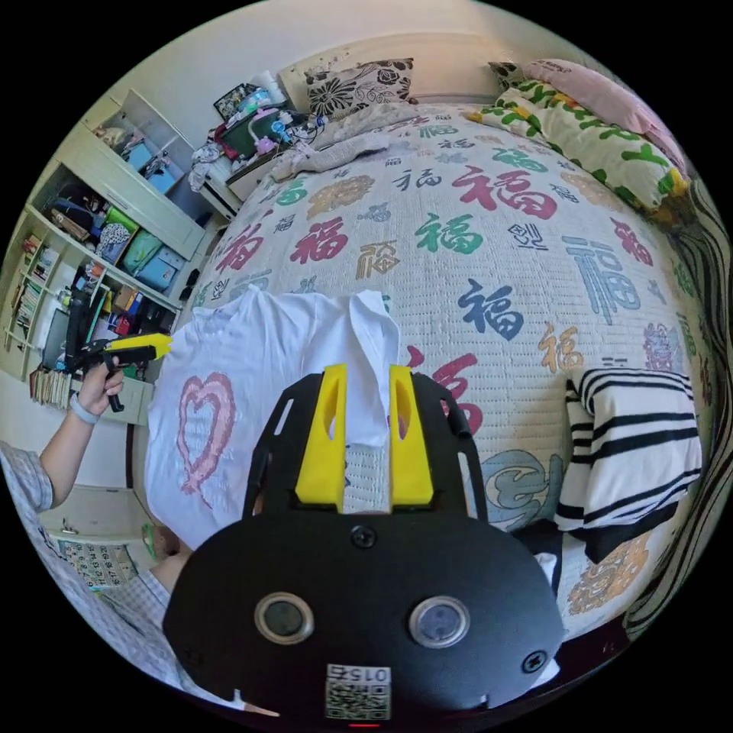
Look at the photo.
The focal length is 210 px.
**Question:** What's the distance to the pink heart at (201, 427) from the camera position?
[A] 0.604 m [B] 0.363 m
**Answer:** [B]

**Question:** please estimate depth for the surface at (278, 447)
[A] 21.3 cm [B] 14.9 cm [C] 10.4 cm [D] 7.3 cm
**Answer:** [D]

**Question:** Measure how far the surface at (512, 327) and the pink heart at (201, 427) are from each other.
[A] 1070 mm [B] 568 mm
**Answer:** [B]

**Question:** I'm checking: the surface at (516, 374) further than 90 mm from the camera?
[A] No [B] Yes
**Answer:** [B]

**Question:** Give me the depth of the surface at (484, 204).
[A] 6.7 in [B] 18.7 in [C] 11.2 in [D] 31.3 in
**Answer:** [C]

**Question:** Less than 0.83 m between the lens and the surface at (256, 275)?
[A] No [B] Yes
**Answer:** [B]

